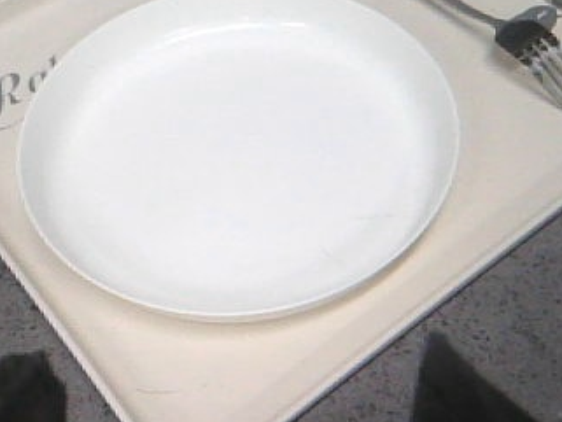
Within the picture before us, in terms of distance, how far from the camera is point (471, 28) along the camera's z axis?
42.1 centimetres

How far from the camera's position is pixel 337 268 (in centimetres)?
33.6

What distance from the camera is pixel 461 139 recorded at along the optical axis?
37.8 cm

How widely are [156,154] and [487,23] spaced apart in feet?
0.567

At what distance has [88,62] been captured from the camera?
396mm

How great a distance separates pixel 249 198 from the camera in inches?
14.15

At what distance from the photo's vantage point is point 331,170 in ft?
1.204

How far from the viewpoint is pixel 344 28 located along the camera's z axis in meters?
0.408

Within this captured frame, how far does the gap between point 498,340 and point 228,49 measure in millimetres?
190

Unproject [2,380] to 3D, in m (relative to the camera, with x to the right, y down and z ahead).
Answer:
(-0.033, 0.020, 0.102)

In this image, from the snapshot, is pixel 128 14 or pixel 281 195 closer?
pixel 281 195

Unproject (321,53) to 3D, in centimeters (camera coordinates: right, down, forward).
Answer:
(1.9, -7.5, 40.9)

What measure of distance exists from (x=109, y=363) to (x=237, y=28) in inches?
7.22

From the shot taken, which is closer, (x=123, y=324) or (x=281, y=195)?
(x=123, y=324)

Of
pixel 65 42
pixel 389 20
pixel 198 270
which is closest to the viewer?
pixel 198 270

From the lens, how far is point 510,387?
0.308 metres

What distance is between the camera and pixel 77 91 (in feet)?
1.282

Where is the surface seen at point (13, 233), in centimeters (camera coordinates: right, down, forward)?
(-11.2, 1.0, 35.5)

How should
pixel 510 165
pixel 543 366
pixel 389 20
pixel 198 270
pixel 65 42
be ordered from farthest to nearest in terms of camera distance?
pixel 65 42, pixel 389 20, pixel 510 165, pixel 198 270, pixel 543 366

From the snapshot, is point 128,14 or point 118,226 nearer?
point 118,226

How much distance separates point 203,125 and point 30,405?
290 mm

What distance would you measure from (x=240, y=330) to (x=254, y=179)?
0.235ft
